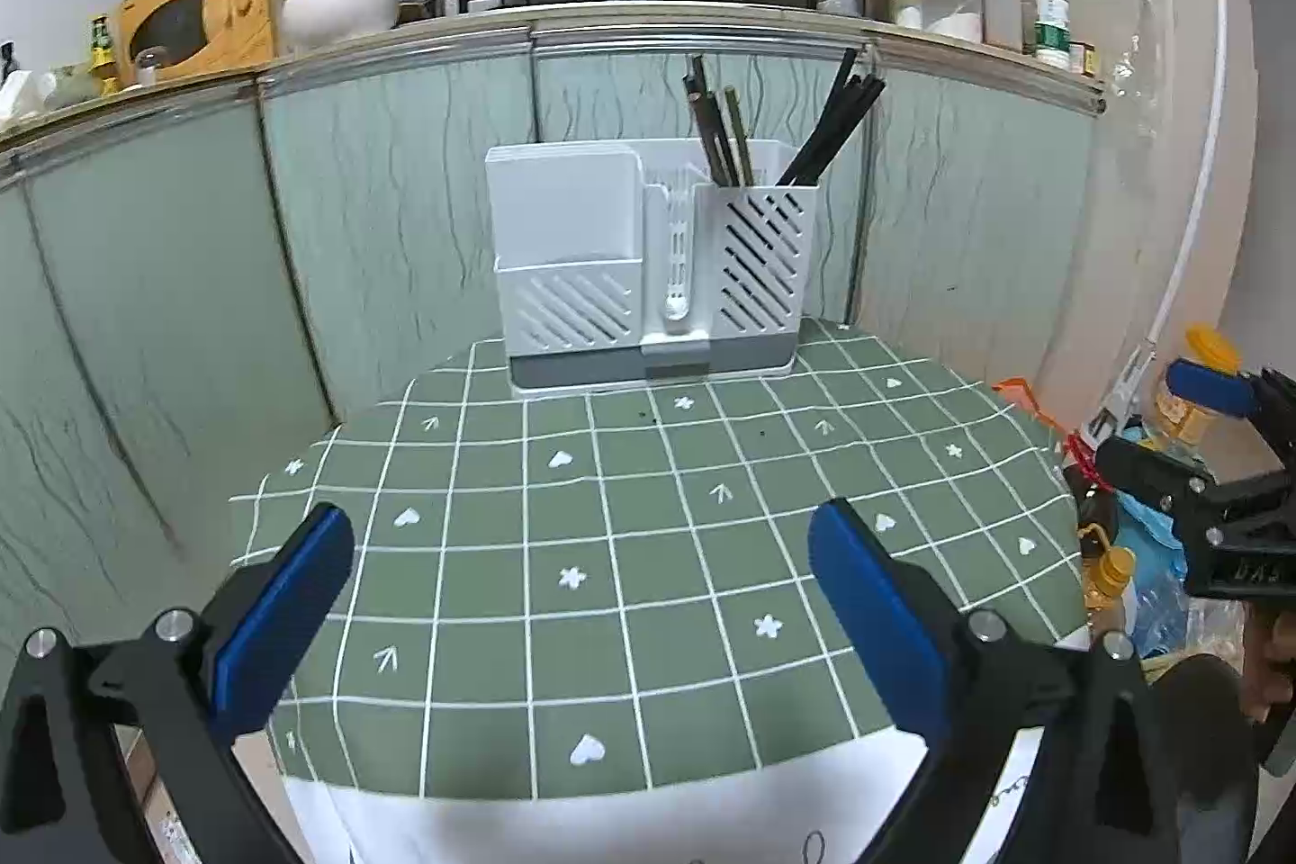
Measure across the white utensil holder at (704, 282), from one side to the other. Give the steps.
Actual size ≈ 19.1 cm
Opposite edges: (649, 140), (667, 377)
Apparent size = √((667 − 649)² + (377 − 140)²) = 238 px
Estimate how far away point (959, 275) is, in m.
0.688
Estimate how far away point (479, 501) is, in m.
0.337
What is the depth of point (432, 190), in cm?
75.7
